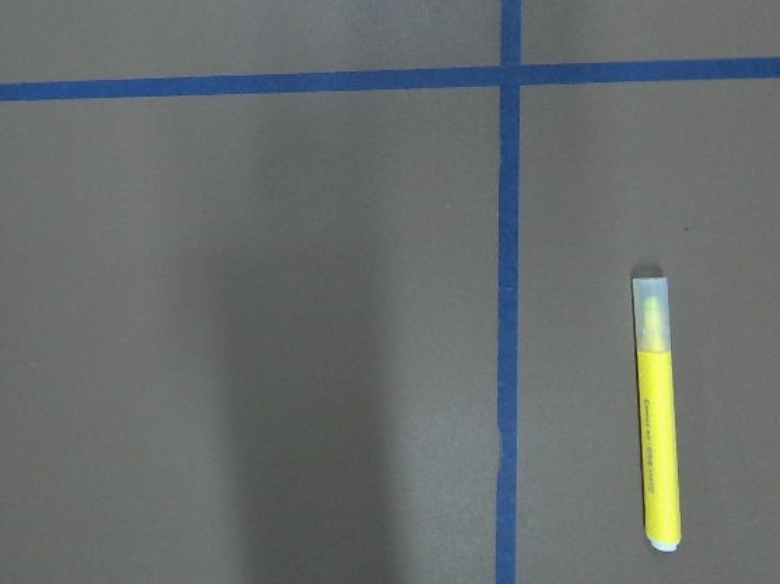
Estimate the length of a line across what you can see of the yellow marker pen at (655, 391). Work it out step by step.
Physical size ~ 13.6 cm
Opposite edges: (649, 279), (664, 551)
Size in pixels = sqrt((664 - 649)**2 + (551 - 279)**2) = 272 px
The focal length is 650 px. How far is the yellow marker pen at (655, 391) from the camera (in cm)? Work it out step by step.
Depth = focal length * physical size / size in pixels = 650 * 13.6 / 272 = 32.5 cm
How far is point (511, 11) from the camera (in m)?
0.332
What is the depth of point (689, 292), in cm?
32.5
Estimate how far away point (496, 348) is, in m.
0.339
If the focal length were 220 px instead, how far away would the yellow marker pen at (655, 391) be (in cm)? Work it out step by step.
Depth = focal length * physical size / size in pixels = 220 * 13.6 / 272 = 11.0 cm
